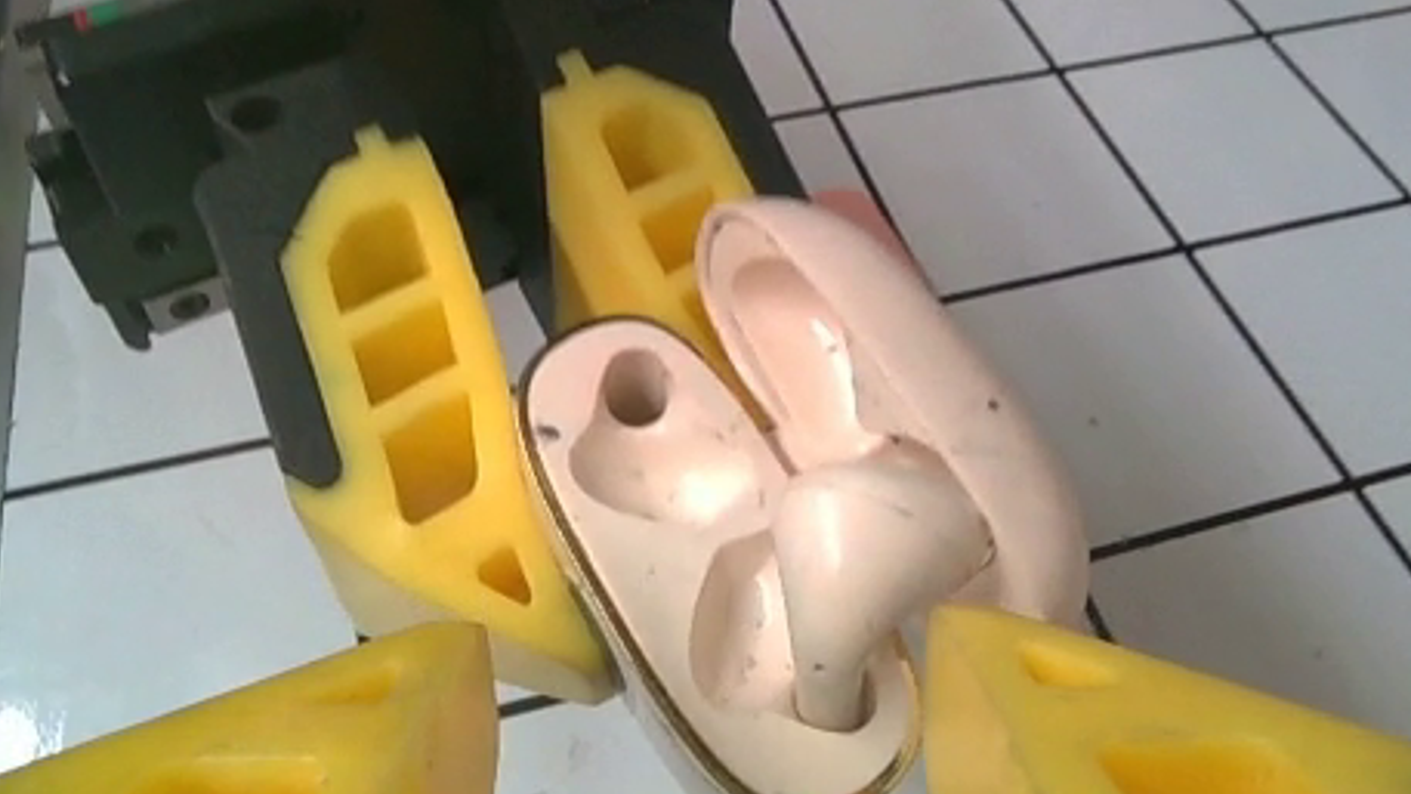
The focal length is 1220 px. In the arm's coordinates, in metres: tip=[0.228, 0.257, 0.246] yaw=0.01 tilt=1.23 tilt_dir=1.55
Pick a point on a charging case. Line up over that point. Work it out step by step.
Charging case: pixel (649, 495)
Where the gripper would land: (688, 768)
Error right in the picture ≈ -0.004 m
Error up in the picture ≈ 0.025 m
Picture right, in the arm's axes = (cos(yaw), sin(yaw)) = (cos(0.01), sin(0.01)) = (1.000, 0.010)
Picture up, in the arm's axes = (-sin(yaw), cos(yaw)) = (-0.010, 1.000)
Move = error right * picture right + error up * picture up = -0.004 * (1.000, 0.010) + 0.025 * (-0.010, 1.000) = (-0.004, 0.025) m
Goal = tip + move = (0.228, 0.257) + (-0.004, 0.025) = (0.224, 0.282) m
Length of the move = sqrt((-0.004)^2 + 0.025^2) = 0.025 m
Already lined up (within 0.02 m)? 0.025 >= 0.02, so no
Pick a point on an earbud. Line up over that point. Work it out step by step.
Earbud: pixel (859, 557)
Where the gripper would land: (688, 768)
Error right in the picture ≈ 0.013 m
Error up in the picture ≈ 0.010 m
Picture right, in the arm's axes = (cos(yaw), sin(yaw)) = (cos(0.01), sin(0.01)) = (1.000, 0.010)
Picture up, in the arm's axes = (-sin(yaw), cos(yaw)) = (-0.010, 1.000)
Move = error right * picture right + error up * picture up = 0.013 * (1.000, 0.010) + 0.010 * (-0.010, 1.000) = (0.013, 0.010) m
Goal = tip + move = (0.228, 0.257) + (0.013, 0.010) = (0.241, 0.267) m
Length of the move = sqrt(0.013^2 + 0.010^2) = 0.016 m
Already lined up (within 0.02 m)? 0.016 < 0.02, so yes
